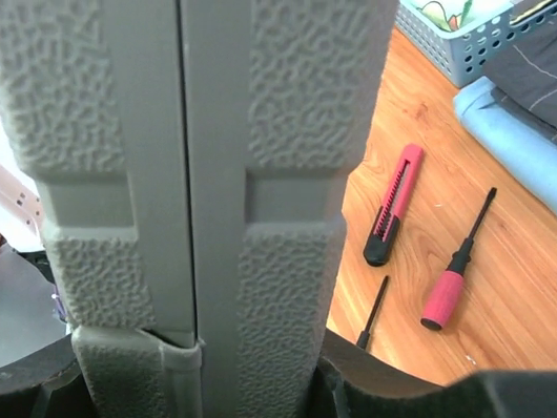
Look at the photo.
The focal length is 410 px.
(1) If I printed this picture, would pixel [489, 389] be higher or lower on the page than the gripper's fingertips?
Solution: Lower.
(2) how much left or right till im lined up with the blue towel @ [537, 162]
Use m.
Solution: 0.287 m to the right.
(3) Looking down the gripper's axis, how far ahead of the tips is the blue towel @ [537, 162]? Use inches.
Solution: Around 8.6 in.
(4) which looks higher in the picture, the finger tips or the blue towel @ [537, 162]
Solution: The blue towel @ [537, 162].
